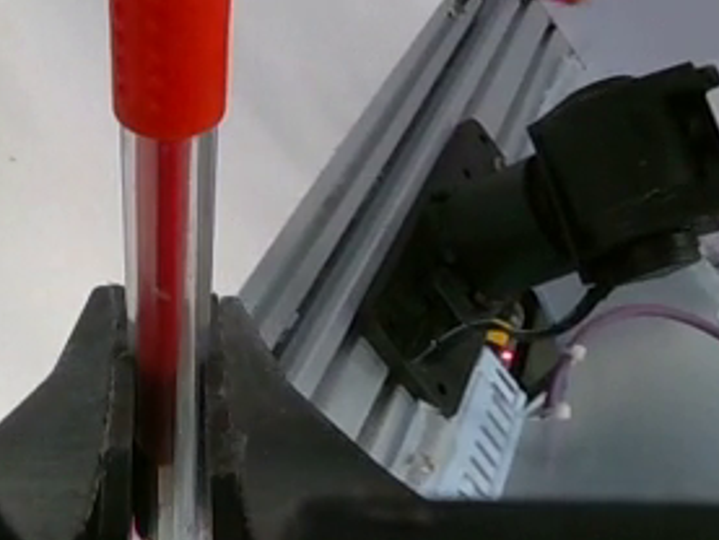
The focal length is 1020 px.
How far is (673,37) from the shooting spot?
0.781 metres

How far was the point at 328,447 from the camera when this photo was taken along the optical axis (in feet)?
0.302

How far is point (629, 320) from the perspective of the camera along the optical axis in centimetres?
70.8

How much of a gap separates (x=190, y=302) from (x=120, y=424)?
0.048 feet

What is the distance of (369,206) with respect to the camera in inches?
20.62

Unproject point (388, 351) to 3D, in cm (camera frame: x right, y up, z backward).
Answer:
(1.2, -3.7, -48.3)

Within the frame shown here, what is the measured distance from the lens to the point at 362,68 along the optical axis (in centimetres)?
56.9

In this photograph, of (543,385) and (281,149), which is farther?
(543,385)

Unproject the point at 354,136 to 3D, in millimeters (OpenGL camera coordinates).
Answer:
(-4, 71, -541)

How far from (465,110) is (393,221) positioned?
0.477 ft

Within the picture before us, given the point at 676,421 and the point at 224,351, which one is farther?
the point at 676,421

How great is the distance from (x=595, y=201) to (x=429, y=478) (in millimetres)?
146

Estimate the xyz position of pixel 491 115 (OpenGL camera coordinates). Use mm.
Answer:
(83, 100, -668)

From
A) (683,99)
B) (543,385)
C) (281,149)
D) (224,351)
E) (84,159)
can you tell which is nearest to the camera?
(224,351)

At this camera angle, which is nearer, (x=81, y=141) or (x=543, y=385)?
(x=81, y=141)

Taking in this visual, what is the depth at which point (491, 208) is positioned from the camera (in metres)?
0.513

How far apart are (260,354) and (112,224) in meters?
0.281

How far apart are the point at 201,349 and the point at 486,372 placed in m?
0.450

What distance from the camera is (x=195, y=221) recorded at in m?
0.097

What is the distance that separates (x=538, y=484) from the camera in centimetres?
55.3

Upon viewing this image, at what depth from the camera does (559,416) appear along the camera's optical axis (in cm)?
58.8

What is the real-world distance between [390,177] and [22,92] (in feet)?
0.750

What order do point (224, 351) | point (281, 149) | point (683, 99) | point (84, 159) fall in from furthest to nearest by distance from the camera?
point (281, 149) → point (683, 99) → point (84, 159) → point (224, 351)
